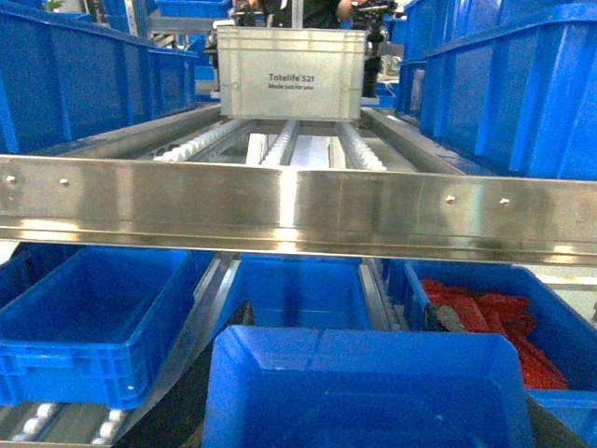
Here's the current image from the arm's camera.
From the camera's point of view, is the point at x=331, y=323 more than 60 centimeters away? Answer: Yes
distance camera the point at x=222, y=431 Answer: 2.4 inches
